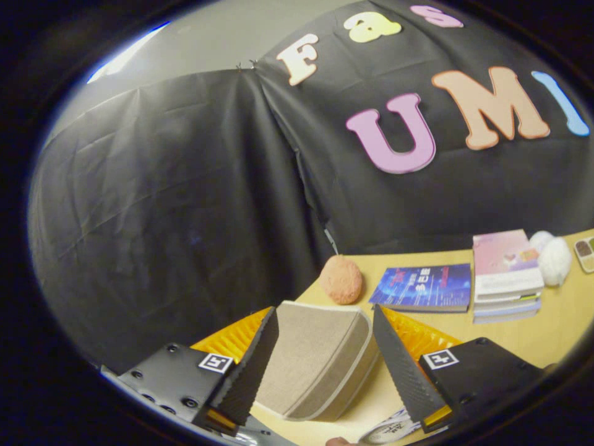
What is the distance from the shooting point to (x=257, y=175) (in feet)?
2.62

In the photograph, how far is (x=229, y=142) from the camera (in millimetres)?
723

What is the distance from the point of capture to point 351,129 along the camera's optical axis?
67.2 centimetres

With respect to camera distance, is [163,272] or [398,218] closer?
[163,272]

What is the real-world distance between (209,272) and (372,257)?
2.029ft

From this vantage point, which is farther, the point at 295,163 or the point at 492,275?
the point at 295,163

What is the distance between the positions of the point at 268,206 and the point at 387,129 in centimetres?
56.1

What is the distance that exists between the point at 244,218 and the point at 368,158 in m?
0.53

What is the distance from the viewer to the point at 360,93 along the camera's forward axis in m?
0.55

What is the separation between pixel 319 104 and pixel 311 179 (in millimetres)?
394

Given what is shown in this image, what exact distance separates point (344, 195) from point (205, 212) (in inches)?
22.25

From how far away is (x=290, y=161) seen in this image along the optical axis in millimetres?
875

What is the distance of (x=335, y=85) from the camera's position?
0.59m

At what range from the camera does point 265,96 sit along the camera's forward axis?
2.720 ft

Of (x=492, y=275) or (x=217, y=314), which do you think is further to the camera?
(x=217, y=314)

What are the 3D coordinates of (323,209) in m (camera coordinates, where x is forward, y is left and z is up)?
(0.940, -0.124, 0.075)

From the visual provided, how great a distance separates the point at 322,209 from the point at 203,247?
56.2cm

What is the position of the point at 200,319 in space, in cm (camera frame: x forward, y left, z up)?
(56.1, 34.4, -36.4)

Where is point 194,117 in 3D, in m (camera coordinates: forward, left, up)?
(0.636, 0.435, 0.483)

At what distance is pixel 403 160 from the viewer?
59.8cm

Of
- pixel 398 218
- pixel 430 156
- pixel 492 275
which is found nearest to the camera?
pixel 492 275

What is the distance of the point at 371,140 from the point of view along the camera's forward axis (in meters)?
0.64

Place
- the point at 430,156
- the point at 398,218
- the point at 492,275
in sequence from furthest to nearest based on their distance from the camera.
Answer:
the point at 398,218 → the point at 430,156 → the point at 492,275
